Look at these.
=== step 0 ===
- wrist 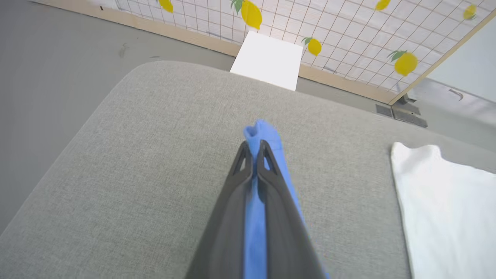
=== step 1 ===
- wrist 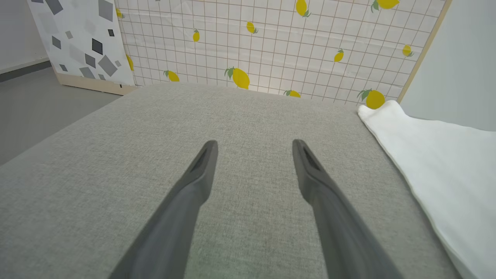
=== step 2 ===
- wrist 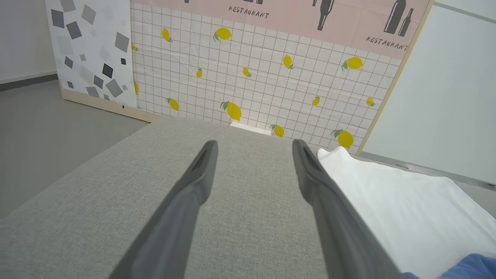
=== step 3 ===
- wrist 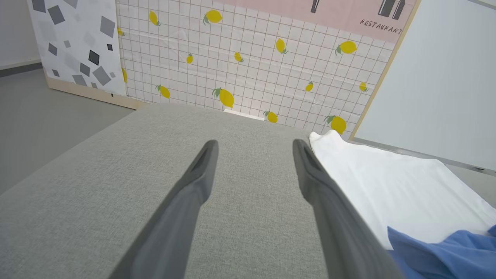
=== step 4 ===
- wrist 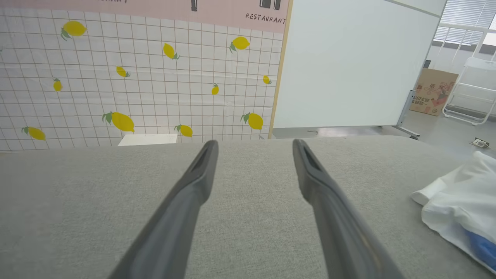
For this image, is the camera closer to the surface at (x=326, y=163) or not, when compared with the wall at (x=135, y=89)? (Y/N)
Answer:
Y
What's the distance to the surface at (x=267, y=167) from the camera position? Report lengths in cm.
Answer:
33.7 centimeters, roughly.
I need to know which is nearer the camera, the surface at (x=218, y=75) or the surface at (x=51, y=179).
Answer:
The surface at (x=51, y=179) is in front.
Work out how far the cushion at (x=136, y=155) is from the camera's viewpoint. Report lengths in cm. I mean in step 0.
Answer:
Close to 23.2 centimeters.
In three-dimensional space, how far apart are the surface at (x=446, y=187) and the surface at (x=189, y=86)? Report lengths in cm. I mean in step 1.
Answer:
Approximately 39.6 centimeters.
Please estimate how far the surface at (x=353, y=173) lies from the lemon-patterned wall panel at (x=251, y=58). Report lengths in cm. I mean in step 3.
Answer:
I get 71.4 centimeters.
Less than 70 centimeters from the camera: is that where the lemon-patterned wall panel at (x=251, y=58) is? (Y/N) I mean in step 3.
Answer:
N
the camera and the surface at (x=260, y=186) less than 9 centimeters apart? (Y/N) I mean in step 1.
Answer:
N
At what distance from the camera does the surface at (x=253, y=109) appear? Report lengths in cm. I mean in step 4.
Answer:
Close to 94.3 centimeters.
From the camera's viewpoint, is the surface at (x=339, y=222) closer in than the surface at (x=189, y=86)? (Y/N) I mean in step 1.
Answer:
Y
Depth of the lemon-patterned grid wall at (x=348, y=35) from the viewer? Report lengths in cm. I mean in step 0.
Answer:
65.8 centimeters.
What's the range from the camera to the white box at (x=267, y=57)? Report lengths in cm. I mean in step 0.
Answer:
Maybe 68.0 centimeters.
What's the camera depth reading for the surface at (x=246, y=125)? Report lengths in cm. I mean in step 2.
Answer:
The depth is 104.0 centimeters.
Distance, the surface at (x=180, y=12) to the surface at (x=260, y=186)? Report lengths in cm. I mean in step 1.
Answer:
Looks like 86.1 centimeters.
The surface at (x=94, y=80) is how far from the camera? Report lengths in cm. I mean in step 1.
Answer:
I'd say 106.4 centimeters.
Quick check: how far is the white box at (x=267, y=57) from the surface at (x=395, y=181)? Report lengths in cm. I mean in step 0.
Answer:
Roughly 56.0 centimeters in a straight line.
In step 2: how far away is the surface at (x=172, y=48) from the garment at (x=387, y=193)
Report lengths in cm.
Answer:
Best guess: 101.6 centimeters.
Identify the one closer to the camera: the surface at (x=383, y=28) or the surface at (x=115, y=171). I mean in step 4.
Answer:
It looks like the surface at (x=115, y=171) is nearer.
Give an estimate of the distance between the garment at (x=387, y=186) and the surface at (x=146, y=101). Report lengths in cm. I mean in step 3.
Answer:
I'd say 114.4 centimeters.
